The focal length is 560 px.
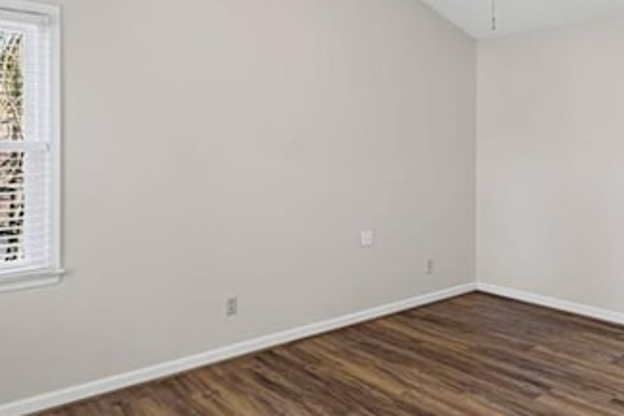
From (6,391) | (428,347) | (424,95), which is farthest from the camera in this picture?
(424,95)

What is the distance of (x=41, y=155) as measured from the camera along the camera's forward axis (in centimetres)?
342

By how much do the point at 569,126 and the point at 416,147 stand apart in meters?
1.36

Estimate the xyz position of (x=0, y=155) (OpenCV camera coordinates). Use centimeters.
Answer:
(-161, -30, 336)

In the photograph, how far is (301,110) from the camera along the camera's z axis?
4283 mm

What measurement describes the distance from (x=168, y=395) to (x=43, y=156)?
1.53 meters

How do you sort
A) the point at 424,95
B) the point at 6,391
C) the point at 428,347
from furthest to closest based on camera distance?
1. the point at 424,95
2. the point at 428,347
3. the point at 6,391

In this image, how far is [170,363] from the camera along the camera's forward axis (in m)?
3.90

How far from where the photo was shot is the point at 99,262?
3624 millimetres

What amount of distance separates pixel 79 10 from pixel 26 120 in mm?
683

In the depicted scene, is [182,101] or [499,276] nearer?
[182,101]

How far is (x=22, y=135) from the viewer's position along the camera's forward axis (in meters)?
3.38

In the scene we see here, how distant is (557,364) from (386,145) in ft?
7.29

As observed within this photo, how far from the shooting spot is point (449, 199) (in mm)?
5243

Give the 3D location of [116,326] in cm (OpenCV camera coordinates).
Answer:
(-112, 69, 372)

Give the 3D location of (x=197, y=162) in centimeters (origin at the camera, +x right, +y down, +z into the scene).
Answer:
(-72, -31, 389)

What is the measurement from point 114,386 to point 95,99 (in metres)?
1.70

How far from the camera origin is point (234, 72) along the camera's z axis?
398 centimetres

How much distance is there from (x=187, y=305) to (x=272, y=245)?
0.69 metres

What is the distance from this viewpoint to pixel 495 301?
5.12 metres

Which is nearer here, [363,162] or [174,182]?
[174,182]

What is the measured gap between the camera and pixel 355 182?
4615mm
